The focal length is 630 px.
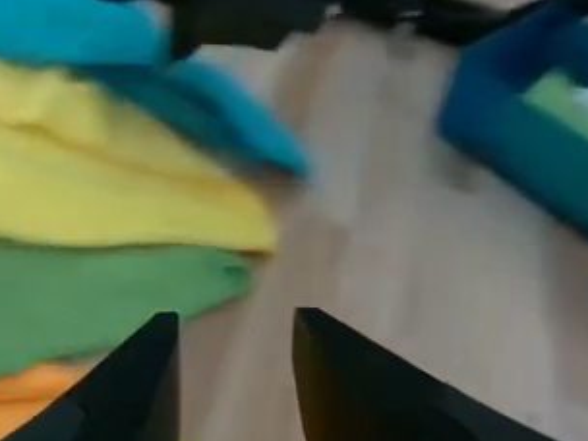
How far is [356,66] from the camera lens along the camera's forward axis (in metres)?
0.579

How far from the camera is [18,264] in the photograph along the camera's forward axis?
1.055 ft

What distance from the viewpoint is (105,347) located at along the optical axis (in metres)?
0.312

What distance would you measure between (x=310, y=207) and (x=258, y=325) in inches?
4.31

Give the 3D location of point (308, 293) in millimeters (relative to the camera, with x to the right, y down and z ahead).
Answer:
(7, 44, 385)

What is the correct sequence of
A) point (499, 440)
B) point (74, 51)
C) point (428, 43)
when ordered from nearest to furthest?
point (499, 440) < point (74, 51) < point (428, 43)

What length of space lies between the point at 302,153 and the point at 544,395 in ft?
0.715

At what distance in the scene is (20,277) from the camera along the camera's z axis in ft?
1.039

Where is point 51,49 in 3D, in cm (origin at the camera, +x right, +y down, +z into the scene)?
(-17.8, -12.6, 43.8)

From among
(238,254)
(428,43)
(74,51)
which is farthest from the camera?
(428,43)

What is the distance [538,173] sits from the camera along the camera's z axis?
501 mm

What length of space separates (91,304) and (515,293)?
0.905ft

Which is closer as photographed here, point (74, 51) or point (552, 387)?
point (552, 387)

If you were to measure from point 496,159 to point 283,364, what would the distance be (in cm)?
26.4

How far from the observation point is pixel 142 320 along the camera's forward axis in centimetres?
33.0

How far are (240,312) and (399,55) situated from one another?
0.352m

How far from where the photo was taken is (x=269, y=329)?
0.358m

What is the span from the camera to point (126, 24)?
1.619ft

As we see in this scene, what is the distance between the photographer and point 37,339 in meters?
0.295

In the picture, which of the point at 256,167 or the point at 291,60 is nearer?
the point at 256,167

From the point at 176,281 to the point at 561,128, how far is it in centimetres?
29.3

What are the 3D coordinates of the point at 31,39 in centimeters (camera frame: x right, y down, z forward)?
(-19.4, -13.5, 43.9)

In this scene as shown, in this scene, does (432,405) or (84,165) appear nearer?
(432,405)
